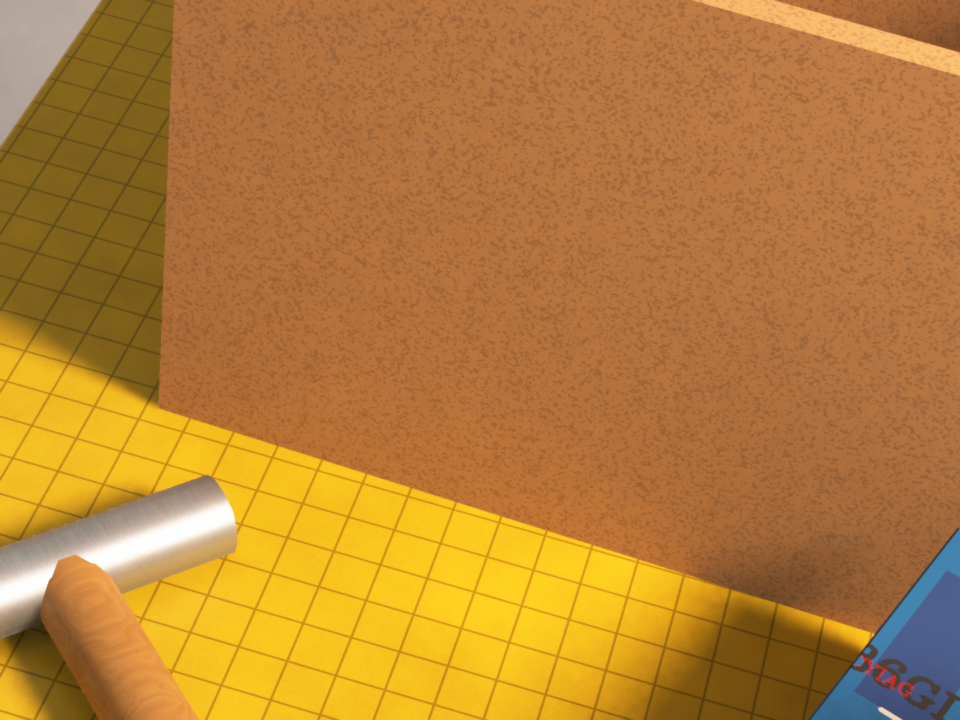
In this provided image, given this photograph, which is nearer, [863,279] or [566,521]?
[863,279]

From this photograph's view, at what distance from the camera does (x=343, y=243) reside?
0.709m

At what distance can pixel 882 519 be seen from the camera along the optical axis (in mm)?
718

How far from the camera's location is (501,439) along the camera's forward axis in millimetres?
745

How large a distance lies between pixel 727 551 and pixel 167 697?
19.2cm

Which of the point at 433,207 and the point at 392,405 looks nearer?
the point at 433,207

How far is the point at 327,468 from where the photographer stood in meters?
0.775

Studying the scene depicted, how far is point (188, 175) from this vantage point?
71.0 cm

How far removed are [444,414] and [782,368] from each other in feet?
0.386

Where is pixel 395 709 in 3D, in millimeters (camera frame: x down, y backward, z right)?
(108, -708, -26)

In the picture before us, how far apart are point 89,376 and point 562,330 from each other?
0.182 m

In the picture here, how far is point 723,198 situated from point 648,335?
0.060 meters

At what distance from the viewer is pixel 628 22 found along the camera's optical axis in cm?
62.4

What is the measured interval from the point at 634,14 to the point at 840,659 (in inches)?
9.39

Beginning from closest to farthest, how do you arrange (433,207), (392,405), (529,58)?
1. (529,58)
2. (433,207)
3. (392,405)

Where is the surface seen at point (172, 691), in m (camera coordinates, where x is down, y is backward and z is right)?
(0.097, -0.673, -0.090)

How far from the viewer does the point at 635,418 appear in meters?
0.721

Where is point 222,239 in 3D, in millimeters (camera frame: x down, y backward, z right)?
(-38, -723, -81)

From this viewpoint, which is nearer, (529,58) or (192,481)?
(529,58)

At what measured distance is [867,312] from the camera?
0.666 m

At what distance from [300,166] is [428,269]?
0.166ft

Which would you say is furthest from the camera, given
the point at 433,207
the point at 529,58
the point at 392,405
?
the point at 392,405

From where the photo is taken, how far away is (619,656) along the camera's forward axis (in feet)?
2.406
